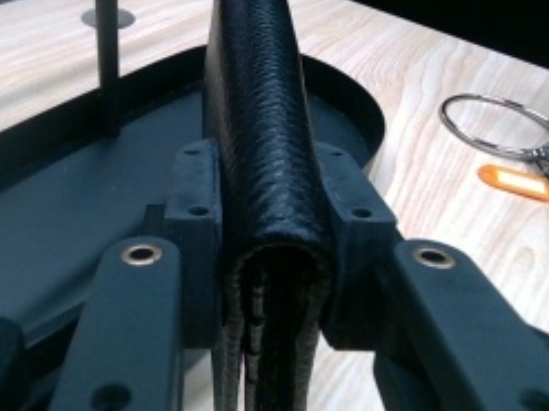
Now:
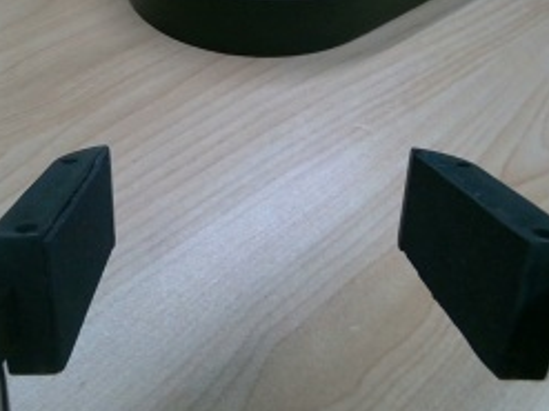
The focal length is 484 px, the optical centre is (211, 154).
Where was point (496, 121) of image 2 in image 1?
out of view
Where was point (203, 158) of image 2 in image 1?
out of view
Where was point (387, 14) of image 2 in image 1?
hidden
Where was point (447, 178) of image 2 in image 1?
on the gripper
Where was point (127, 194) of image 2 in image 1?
out of view
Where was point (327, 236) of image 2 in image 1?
out of view
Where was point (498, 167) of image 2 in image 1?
out of view
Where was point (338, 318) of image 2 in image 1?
out of view
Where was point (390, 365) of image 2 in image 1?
out of view
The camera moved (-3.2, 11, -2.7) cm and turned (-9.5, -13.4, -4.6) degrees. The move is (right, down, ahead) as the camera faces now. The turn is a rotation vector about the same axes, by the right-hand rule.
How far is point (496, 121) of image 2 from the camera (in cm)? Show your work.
Match in image 1: out of view, so can't triangulate
Depth ≈ 20.1 cm
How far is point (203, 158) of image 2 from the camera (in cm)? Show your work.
Match in image 1: out of view, so can't triangulate
Depth ≈ 18.7 cm
